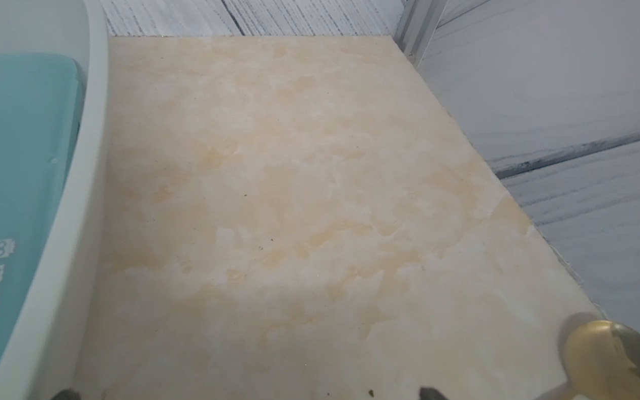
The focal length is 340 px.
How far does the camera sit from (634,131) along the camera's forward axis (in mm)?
316

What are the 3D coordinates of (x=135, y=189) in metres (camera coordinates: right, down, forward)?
(-0.125, -0.006, 0.211)

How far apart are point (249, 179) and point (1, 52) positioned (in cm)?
19.4

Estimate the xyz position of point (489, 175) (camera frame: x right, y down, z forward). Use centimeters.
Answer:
(12.8, -1.8, 30.2)

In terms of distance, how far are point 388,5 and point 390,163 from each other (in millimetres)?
225

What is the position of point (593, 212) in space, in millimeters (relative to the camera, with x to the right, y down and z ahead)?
(224, 9, 344)

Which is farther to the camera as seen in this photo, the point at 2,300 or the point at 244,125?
the point at 244,125

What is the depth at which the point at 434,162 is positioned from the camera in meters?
0.30

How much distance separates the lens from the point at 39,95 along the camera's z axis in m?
0.17

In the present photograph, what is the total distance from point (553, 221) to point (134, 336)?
374 millimetres

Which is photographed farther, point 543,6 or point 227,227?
point 543,6

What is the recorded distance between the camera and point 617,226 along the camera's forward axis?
1.084 ft

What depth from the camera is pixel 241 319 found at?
181mm

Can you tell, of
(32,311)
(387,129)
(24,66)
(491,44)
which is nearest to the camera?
(32,311)

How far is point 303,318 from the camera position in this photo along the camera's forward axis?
192 millimetres

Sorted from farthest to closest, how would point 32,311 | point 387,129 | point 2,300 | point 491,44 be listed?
point 491,44, point 387,129, point 2,300, point 32,311

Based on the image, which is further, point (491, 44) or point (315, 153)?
point (491, 44)

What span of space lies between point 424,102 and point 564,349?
0.21 meters

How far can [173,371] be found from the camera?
0.16 metres

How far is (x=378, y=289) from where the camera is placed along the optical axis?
8.49 inches

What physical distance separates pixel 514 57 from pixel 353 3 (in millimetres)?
168

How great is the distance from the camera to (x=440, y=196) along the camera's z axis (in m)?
0.28

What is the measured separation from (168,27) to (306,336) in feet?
1.08
